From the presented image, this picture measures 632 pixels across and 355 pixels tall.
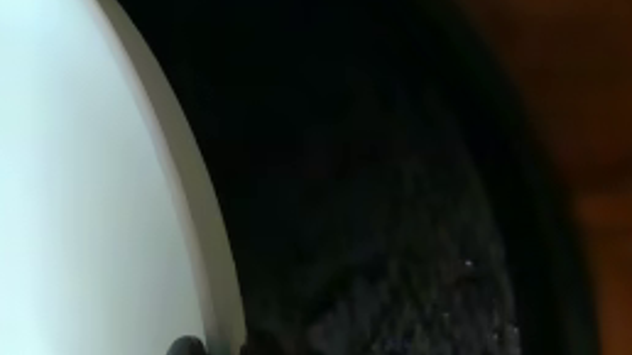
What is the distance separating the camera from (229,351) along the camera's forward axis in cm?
9.3

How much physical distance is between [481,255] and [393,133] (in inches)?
1.74

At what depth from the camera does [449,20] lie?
0.241 metres

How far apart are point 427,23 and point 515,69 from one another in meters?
0.034

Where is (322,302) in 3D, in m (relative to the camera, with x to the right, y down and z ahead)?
(0.001, 0.037, 0.245)

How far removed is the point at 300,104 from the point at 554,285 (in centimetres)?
9.0

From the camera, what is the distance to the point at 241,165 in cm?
24.9

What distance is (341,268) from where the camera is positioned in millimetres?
246

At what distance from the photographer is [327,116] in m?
0.251

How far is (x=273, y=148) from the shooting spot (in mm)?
250

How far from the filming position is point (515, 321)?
244 millimetres

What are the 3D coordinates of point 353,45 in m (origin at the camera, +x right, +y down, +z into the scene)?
(0.011, -0.042, 0.253)

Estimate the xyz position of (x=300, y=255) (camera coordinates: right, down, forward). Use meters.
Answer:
(-0.006, 0.023, 0.246)

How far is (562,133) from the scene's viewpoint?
25.3cm

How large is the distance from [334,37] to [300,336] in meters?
0.093

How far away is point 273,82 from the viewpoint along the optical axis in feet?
0.828
